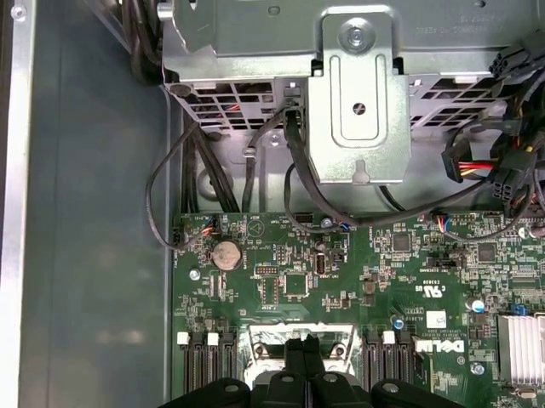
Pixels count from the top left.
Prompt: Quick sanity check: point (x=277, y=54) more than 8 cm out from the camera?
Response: Yes.

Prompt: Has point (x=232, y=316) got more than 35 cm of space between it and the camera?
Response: No.

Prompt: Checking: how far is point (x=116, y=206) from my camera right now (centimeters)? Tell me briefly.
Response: Roughly 17.0 cm.

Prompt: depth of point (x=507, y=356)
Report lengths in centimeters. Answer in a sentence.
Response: It's roughly 22.0 cm from the lens.

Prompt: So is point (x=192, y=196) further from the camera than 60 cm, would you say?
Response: No.

